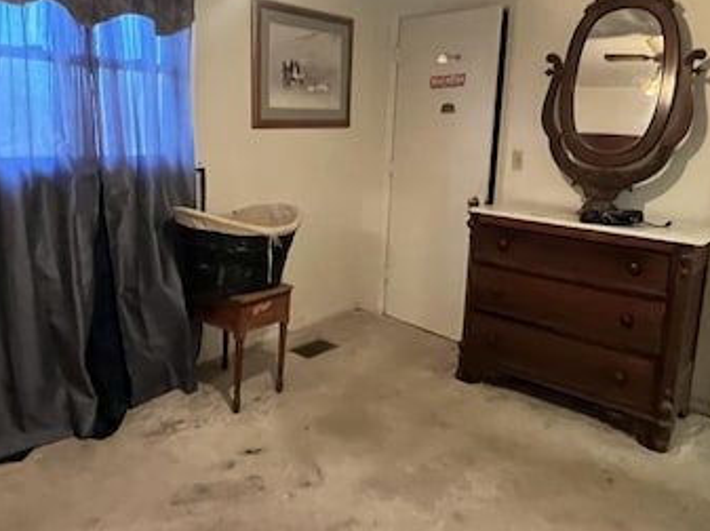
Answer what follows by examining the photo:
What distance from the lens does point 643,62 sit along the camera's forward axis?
267 cm

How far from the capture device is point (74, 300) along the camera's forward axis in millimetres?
2372

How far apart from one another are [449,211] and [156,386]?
1.91 metres

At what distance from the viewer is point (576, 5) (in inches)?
116

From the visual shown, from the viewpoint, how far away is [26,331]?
2254 mm

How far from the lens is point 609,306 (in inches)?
101

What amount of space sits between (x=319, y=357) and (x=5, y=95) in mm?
1956

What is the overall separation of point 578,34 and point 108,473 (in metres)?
2.81

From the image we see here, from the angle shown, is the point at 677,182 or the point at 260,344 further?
the point at 260,344

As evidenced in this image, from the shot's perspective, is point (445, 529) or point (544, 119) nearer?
point (445, 529)

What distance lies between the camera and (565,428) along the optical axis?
2.67m

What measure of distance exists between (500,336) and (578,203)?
2.76 feet

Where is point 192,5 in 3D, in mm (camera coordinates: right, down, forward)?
(-730, -1179, 2580)

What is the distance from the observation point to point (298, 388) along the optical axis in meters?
2.93

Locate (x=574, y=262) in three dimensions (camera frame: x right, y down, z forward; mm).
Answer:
(974, -24, 2628)

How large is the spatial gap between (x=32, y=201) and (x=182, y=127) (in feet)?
2.34

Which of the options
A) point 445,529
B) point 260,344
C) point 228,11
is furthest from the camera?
point 260,344

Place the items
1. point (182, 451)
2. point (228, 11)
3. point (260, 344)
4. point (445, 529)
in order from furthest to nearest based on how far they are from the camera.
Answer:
1. point (260, 344)
2. point (228, 11)
3. point (182, 451)
4. point (445, 529)

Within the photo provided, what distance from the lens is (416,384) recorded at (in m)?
3.04

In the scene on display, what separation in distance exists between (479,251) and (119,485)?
183 centimetres

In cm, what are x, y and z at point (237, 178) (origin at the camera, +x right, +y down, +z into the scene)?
(-62, -47, 309)

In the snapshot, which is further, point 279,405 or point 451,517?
point 279,405

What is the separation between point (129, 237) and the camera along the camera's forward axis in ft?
8.25
